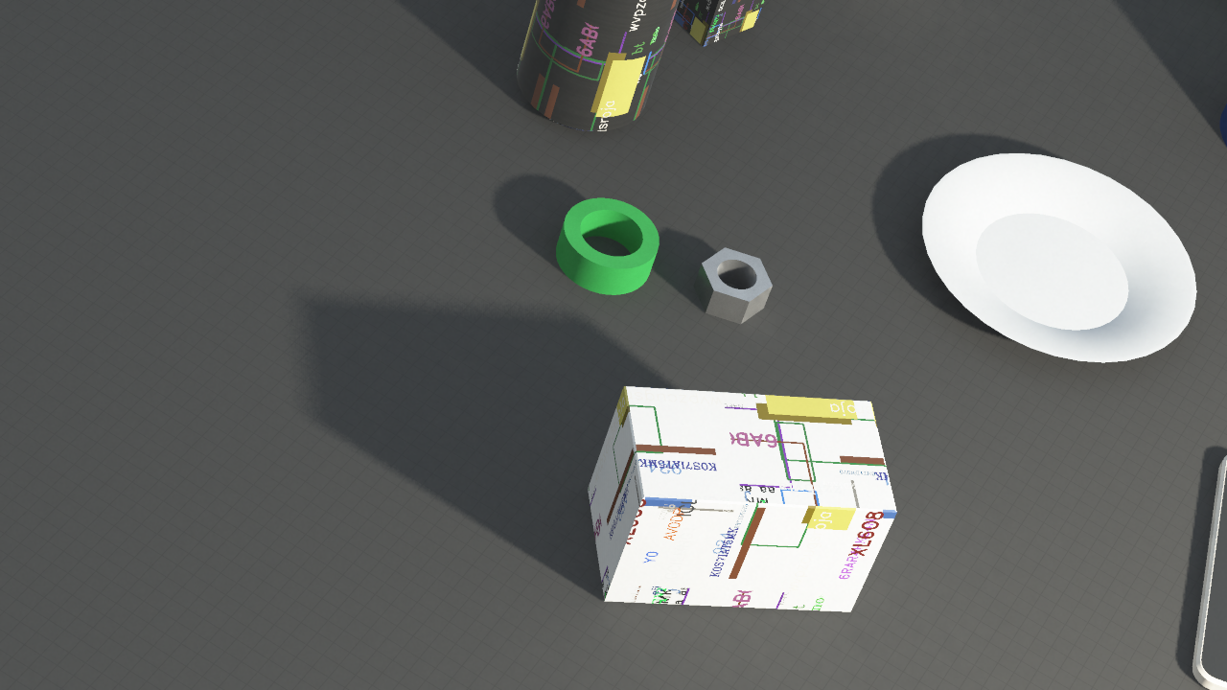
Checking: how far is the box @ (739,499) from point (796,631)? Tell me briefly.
Around 0.3 ft.
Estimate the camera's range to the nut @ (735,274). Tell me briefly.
The depth is 5.1 ft.
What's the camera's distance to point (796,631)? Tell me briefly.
About 4.7 ft from the camera.
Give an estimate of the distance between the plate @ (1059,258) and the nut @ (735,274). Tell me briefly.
My estimate is 0.6 ft.
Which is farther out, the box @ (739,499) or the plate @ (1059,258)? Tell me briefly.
The plate is deeper.
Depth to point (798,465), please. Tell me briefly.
Looks like 4.6 ft.
